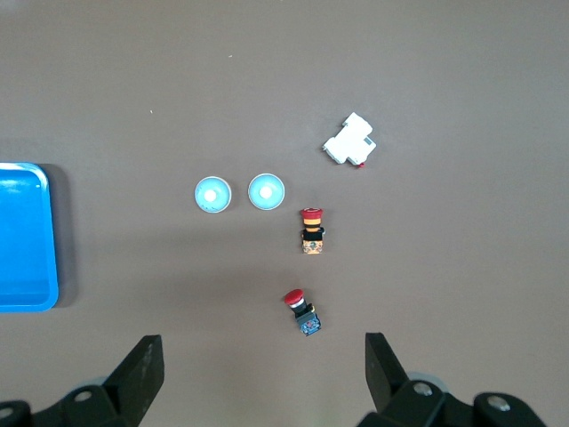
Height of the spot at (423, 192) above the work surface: 0.0 cm
